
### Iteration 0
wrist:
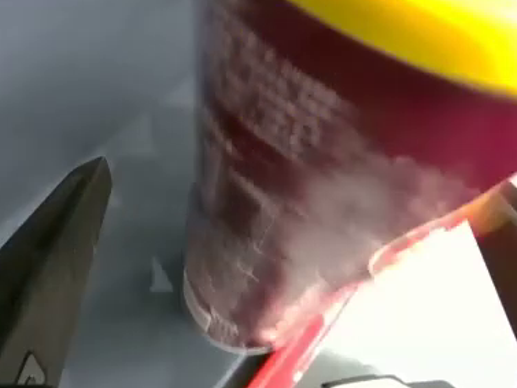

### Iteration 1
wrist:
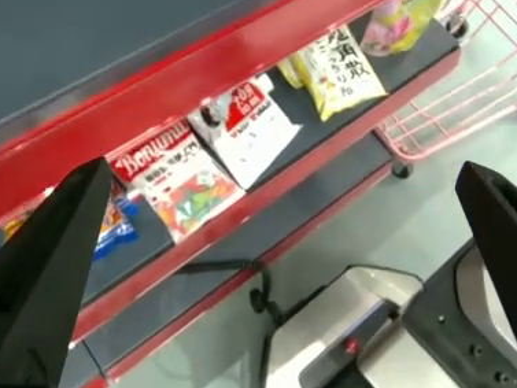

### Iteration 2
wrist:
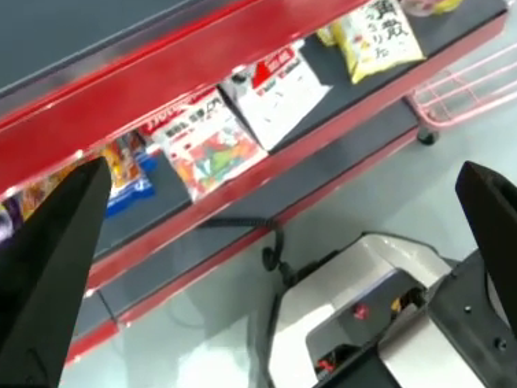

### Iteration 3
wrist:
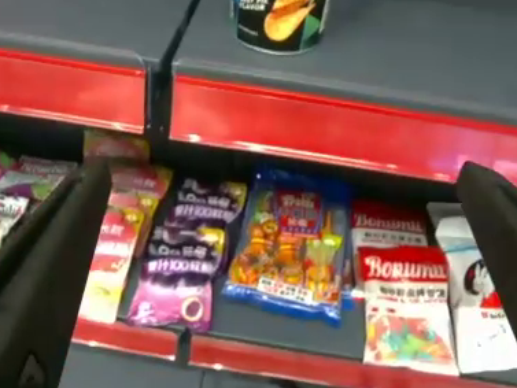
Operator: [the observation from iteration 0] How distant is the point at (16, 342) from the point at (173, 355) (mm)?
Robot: 147 millimeters.
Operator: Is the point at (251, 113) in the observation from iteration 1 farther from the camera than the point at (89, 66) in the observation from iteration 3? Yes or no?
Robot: Yes.
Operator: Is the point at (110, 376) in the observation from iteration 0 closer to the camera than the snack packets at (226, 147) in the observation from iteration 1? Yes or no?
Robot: Yes.
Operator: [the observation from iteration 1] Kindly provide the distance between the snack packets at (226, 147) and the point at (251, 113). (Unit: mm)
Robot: 66 millimeters.
